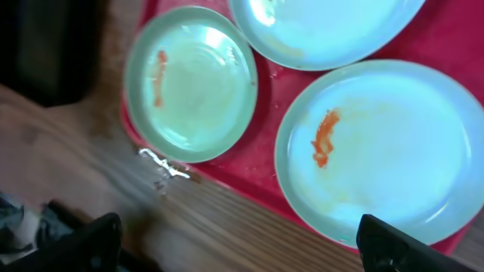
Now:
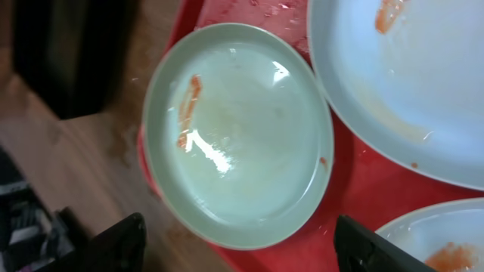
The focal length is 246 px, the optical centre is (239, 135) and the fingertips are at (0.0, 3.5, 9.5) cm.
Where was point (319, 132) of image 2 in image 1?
[247, 66]
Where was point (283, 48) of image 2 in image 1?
[218, 18]
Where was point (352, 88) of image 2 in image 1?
[261, 34]
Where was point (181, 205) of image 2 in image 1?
[163, 147]
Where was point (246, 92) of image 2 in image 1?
[199, 53]
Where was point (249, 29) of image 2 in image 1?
[195, 9]
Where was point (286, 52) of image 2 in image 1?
[220, 20]
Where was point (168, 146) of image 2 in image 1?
[146, 108]
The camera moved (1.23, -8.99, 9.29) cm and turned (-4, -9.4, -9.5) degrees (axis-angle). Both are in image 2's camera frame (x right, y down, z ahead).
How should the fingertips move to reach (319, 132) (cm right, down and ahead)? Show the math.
In image 1: (247, 66)
Lens distortion: small
Without the rotation = (247, 66) rotated by (4, 9.4, 9.5) degrees = (302, 51)
Disparity in y = 51 − 132 = -81 px
Pixels from centre = 51 − 135 = -84 px
Depth = (focal length × move down − pixels from centre × move ahead) ÷ disparity = (246 × (-8.99) − (-84) × 9.29) ÷ (-81) = (-2211.54 − (-780.36)) ÷ (-81) = -1431.18 ÷ (-81) = 17.7 cm
Right of the camera = (x − centre x) × depth ÷ focal length = (319 − 239) × 17.7 ÷ 246 = 5.8 cm
Down from the camera = (y − centre y) × depth ÷ focal length = (132 − 135) × 17.7 ÷ 246 = -0.2 cm
Offset = (right, down, depth) − fingertips = (5.8, -0.2, 17.7) − (0.0, 3.5, 9.5) = (5.8, -3.7, 8.2) cm
Between the fingers? no
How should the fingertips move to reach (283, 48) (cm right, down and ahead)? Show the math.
In image 1: (218, 18)
Lens distortion: small
Without the rotation = (218, 18) rotated by (4, 9.4, 9.5) degrees = (280, -3)
Disparity in y = -3 − 48 = -51 px
Pixels from centre = -3 − 135 = -138 px
Depth = (focal length × move down − pixels from centre × move ahead) ÷ disparity = (246 × (-8.99) − (-138) × 9.29) ÷ (-51) = (-2211.54 − (-1282.02)) ÷ (-51) = -929.52 ÷ (-51) = 18.2 cm
Right of the camera = (x − centre x) × depth ÷ focal length = (283 − 239) × 18.2 ÷ 246 = 3.3 cm
Down from the camera = (y − centre y) × depth ÷ focal length = (48 − 135) × 18.2 ÷ 246 = -6.4 cm
Offset = (right, down, depth) − fingertips = (3.3, -6.4, 18.2) − (0.0, 3.5, 9.5) = (3.3, -9.9, 8.7) cm
Between the fingers? no
